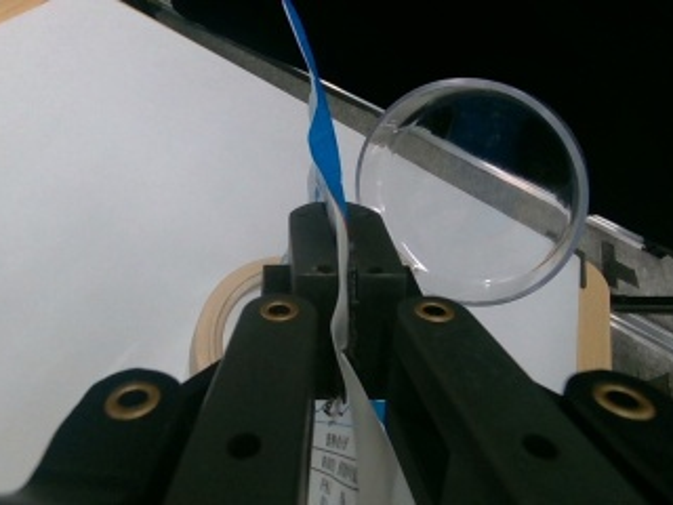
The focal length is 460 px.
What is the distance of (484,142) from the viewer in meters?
0.165

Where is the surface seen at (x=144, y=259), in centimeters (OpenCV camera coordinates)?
(-11.6, 0.4, 26.6)

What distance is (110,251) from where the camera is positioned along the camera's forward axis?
26.1 cm

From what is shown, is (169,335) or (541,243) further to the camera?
(169,335)

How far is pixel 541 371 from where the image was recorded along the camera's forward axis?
330 mm

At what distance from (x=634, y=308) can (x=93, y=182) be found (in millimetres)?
1494

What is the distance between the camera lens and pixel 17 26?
339mm

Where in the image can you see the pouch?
(327, 158)

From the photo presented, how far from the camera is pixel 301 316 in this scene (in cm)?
7.7

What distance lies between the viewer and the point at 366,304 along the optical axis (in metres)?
0.089

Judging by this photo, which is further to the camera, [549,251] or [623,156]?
[623,156]

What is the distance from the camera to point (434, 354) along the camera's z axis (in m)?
0.069

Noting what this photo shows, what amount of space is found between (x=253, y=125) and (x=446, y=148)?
0.755 ft

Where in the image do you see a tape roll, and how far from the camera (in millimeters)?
(217, 316), 163 millimeters

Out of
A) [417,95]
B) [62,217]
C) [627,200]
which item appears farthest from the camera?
[627,200]

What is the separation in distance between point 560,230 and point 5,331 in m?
0.255

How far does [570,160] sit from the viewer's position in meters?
0.142

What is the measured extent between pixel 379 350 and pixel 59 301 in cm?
21.4

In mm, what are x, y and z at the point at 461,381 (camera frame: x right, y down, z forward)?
(17, 18, 63)
